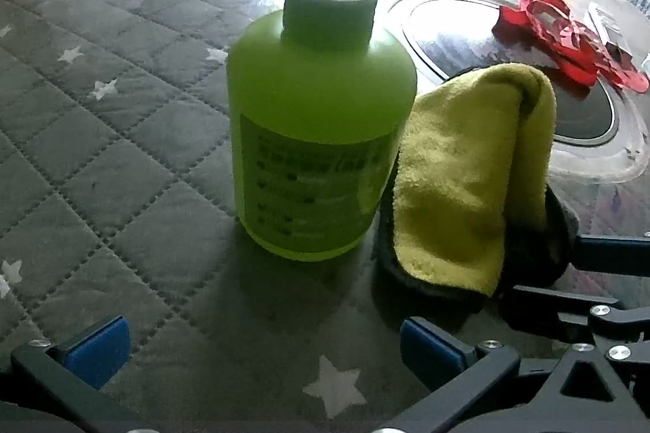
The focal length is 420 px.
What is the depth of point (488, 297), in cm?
16.2
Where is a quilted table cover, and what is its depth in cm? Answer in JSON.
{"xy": [48, 185], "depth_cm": 21.4}
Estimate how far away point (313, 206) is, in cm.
14.9
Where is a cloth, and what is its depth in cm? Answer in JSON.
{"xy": [476, 144], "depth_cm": 18.2}
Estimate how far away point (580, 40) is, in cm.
34.5
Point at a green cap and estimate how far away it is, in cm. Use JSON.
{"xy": [328, 11], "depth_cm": 10.7}
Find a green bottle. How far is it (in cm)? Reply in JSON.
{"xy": [322, 85], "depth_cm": 11.7}
